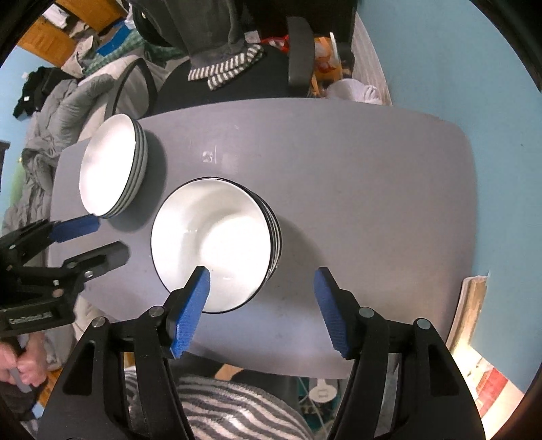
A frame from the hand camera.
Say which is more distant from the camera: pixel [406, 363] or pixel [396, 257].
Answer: pixel [396, 257]
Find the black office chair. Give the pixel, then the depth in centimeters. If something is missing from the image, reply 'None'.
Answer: [300, 51], 31 cm
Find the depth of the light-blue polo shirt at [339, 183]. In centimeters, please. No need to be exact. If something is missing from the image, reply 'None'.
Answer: None
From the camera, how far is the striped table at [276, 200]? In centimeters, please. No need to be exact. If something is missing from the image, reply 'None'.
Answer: None
